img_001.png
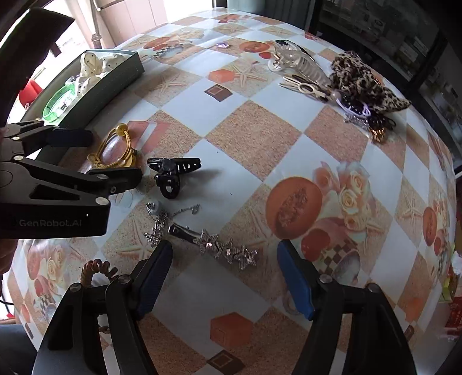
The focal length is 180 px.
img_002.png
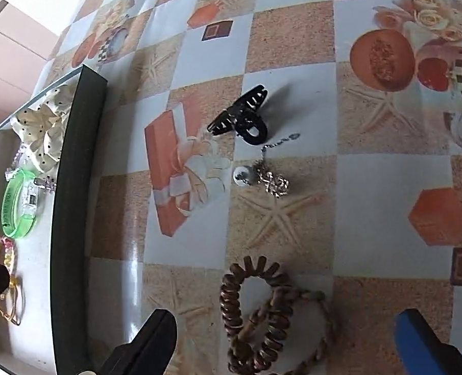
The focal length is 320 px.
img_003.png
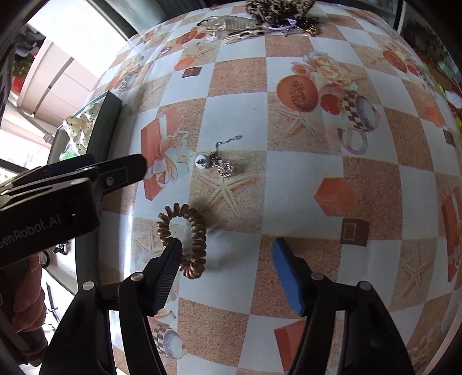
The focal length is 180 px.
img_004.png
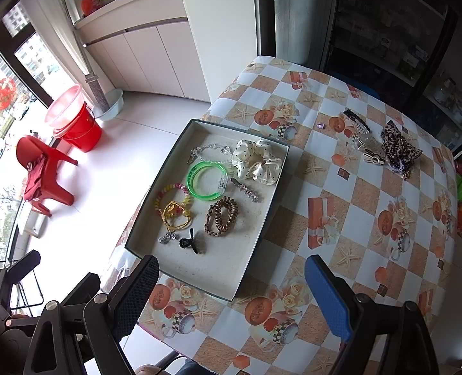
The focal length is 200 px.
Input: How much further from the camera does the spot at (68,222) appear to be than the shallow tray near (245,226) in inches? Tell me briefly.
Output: Depth difference is 27.4 inches.
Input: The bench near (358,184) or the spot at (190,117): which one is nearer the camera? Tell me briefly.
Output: The bench near (358,184), I think.
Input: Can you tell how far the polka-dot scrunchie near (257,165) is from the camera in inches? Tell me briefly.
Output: 13.7 inches or so.
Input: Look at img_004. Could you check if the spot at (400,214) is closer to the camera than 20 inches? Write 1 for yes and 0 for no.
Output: 1
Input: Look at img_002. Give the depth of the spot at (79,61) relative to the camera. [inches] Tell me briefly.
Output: Looks like 13.5 inches.
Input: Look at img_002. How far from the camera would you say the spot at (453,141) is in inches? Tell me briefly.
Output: Estimated at 5.5 inches.
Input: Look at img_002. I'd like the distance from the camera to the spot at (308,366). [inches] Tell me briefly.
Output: It's about 5.6 inches away.
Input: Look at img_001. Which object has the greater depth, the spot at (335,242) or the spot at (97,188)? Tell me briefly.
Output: I'd go with the spot at (335,242).
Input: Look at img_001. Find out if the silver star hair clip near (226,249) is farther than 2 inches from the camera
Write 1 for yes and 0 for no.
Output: 1
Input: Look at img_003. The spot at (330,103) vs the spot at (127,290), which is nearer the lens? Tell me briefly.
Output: It looks like the spot at (127,290) is nearer.
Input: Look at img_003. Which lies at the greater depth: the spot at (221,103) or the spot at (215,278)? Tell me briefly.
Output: The spot at (221,103) is further.
